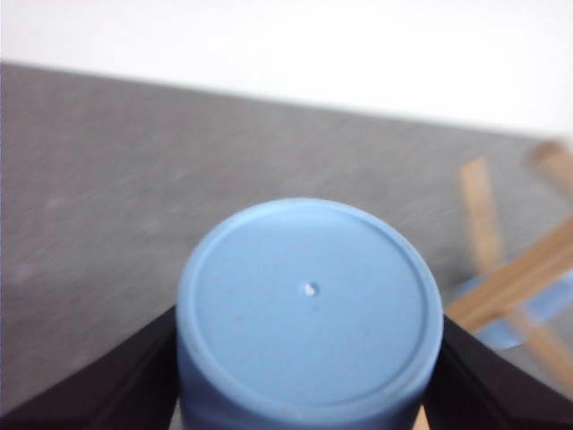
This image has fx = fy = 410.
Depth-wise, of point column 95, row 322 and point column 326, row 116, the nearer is point column 95, row 322.
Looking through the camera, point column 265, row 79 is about 56 cm away.
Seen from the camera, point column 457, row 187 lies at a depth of 61 cm.
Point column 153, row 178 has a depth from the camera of 41 cm.
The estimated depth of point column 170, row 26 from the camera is 47 cm.
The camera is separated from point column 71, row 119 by 42 cm.
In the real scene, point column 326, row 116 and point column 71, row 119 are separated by 33 cm, point to point.
